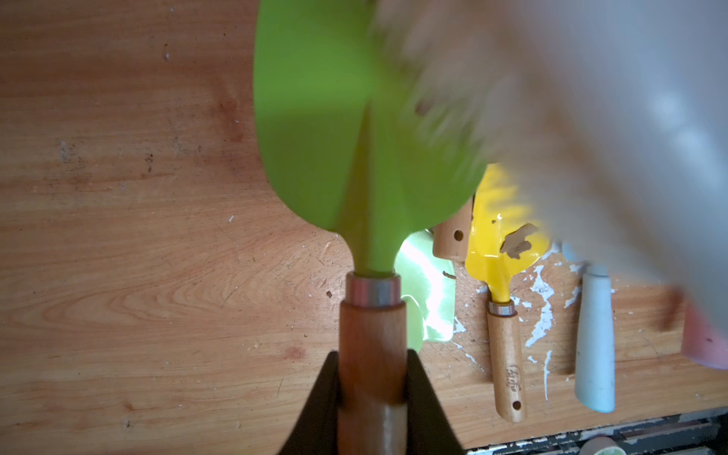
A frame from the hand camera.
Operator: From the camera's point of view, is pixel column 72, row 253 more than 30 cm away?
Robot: no
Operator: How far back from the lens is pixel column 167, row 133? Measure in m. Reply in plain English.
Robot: From where the picture was taken, pixel column 167, row 133 is about 0.164 m away.
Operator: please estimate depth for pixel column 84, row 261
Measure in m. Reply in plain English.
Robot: Pixel column 84, row 261 sits 0.173 m from the camera.
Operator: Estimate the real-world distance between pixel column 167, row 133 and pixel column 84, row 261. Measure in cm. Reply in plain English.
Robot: The vector from pixel column 167, row 133 to pixel column 84, row 261 has a length of 10.1 cm.
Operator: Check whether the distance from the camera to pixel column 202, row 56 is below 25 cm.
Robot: yes
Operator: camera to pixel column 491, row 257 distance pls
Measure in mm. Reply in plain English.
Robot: Looking through the camera, pixel column 491, row 257 is about 202 mm away.
